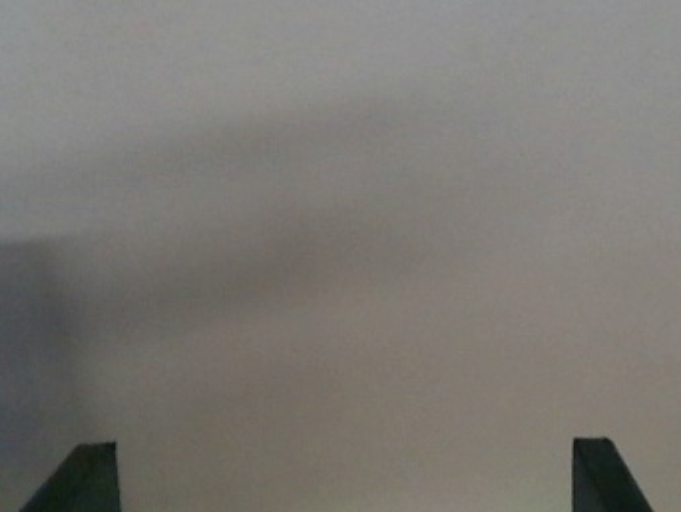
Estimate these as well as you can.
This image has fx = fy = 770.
Question: is the camera less than 1300 mm away from point 214,307
Options: No | Yes
Answer: Yes

Question: At what distance from the camera does point 385,499 appear?
Options: 131 mm | 230 mm | 716 mm | 406 mm
Answer: 716 mm

Question: Estimate how far from the lens point 200,287 is.
Options: 322 mm | 656 mm
Answer: 656 mm

Question: What distance is point 419,317 from the camera at?
Options: 650 mm | 331 mm
Answer: 650 mm

Question: How far do you reckon point 504,285 is from point 90,271?
Options: 343 mm | 241 mm | 697 mm | 489 mm
Answer: 343 mm

Question: How far into the scene is point 504,285, counting from the camera?
Options: 1331 mm | 634 mm
Answer: 634 mm

Question: Tell me the distance between the camera and point 90,271.
Options: 367 mm | 114 mm | 659 mm | 204 mm
Answer: 659 mm

